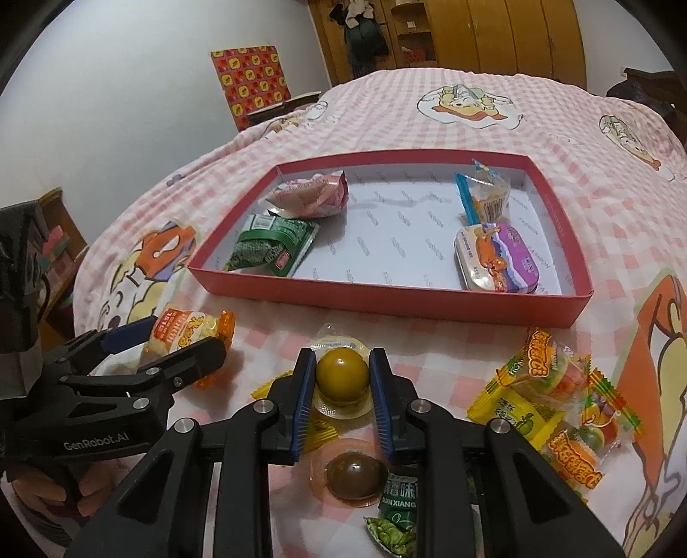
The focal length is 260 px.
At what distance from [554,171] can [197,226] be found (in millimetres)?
471

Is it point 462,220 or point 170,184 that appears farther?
point 170,184

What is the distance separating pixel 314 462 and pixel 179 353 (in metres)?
0.09

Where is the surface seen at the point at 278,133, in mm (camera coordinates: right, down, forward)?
(-165, -388, 563)

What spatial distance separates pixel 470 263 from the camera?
5.65 inches

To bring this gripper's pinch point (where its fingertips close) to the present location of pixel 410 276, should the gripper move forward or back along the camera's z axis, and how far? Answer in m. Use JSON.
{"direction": "forward", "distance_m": 0.039}

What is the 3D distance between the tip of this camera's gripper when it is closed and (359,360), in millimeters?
13

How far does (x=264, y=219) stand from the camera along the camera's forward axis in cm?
19.0

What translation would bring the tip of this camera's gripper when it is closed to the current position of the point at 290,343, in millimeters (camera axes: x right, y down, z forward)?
(-35, -2, 32)

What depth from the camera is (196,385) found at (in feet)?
0.41

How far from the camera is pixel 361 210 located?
229mm

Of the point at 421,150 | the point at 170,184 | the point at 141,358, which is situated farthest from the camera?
the point at 170,184

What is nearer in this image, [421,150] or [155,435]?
[155,435]

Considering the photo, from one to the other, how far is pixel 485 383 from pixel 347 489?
0.278 feet

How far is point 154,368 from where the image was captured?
9.3 cm

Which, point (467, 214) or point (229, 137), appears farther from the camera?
point (229, 137)

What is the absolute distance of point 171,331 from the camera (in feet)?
0.48

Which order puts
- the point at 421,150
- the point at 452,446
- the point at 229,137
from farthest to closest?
the point at 229,137, the point at 421,150, the point at 452,446

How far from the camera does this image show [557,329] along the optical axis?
0.380 feet

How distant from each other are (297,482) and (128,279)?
12.00 inches

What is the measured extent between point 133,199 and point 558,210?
1.81 metres

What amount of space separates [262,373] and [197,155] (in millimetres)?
1928

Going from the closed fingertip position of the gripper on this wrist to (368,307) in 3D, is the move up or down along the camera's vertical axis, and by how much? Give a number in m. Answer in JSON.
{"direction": "up", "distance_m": 0.025}

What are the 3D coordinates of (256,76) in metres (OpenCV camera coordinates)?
(-0.782, -1.896, 1.692)

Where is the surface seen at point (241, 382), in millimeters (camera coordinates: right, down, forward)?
(-65, 59, 151)

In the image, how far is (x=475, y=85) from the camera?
549mm

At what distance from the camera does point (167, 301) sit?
208mm
